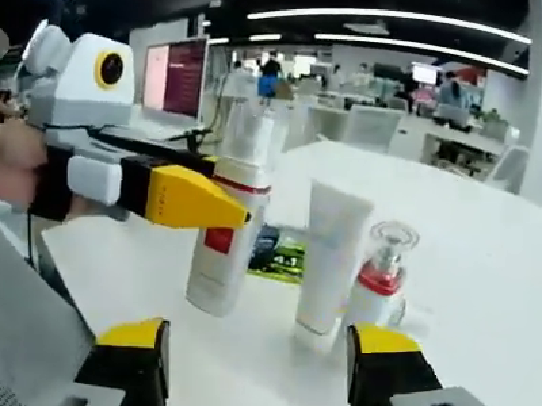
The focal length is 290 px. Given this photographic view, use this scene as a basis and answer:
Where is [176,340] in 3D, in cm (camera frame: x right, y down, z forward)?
(-10.6, 15.9, 28.9)

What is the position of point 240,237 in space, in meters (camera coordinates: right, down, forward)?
(-0.016, 0.018, 0.146)

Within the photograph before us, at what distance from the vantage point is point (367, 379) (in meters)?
0.07

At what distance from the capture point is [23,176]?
138mm

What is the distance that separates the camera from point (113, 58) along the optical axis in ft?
0.51

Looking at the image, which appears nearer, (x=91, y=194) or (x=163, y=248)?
(x=91, y=194)

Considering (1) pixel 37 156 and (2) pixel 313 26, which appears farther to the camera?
(2) pixel 313 26

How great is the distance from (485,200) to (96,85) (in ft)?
3.37

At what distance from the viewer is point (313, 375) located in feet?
0.86

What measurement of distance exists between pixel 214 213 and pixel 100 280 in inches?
13.14

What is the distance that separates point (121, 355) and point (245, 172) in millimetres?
98

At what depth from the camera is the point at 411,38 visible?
15.419ft

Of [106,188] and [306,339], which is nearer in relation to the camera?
[106,188]

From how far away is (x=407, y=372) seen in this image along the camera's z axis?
7.0 cm

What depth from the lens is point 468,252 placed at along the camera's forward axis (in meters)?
0.48

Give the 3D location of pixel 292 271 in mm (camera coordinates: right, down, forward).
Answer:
(32, 103, 421)

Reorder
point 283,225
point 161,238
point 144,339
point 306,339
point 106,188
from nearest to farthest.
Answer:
1. point 144,339
2. point 106,188
3. point 306,339
4. point 161,238
5. point 283,225

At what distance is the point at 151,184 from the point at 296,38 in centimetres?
617.6

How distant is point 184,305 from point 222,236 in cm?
24.2

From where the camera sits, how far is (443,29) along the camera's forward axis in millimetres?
3961

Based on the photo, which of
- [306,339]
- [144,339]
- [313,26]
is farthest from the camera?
[313,26]

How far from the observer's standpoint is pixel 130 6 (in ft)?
2.21

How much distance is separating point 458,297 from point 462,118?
357.8 centimetres
